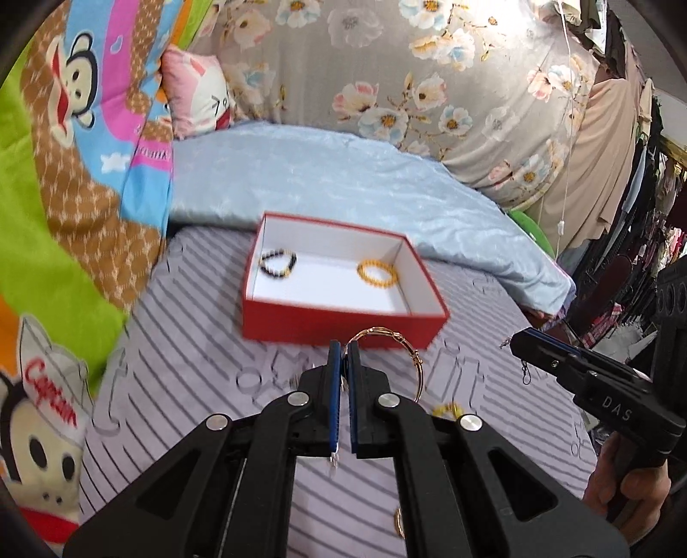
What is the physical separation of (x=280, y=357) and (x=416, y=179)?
0.858m

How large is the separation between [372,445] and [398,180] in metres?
0.859

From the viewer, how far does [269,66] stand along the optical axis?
0.772m

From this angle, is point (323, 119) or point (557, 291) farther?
point (323, 119)

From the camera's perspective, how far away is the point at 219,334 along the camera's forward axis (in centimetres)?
25.9

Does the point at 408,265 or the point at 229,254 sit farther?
the point at 408,265

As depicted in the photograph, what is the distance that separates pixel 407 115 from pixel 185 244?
1071 mm

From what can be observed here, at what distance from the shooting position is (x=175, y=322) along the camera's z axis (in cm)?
24.8

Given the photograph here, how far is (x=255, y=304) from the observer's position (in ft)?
0.768

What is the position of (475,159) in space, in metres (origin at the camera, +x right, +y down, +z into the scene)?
(0.649, -0.590, 1.093)

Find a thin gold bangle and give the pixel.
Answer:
(397, 352)

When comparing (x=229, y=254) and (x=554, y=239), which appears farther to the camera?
(x=554, y=239)

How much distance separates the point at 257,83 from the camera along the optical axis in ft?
2.690

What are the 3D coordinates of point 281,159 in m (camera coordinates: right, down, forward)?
(-0.169, -0.329, 0.660)

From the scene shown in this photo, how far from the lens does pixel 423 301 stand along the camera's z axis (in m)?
0.340

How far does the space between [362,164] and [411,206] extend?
1.052 ft

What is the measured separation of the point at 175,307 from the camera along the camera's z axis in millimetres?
263

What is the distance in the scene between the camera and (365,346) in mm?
297
